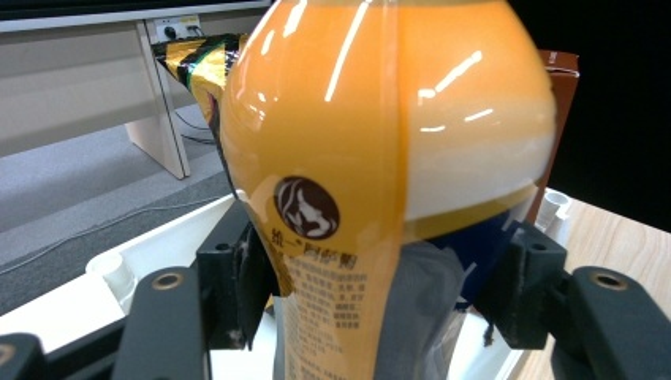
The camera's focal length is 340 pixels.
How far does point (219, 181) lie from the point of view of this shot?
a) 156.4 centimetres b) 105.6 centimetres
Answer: a
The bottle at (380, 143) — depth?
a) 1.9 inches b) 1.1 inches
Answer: a
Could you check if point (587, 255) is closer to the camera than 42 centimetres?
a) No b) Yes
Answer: b
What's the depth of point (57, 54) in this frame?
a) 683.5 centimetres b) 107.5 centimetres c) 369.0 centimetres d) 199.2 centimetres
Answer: b
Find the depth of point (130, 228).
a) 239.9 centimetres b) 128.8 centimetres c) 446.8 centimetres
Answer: b
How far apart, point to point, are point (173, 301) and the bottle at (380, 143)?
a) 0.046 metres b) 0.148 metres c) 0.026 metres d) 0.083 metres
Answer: a
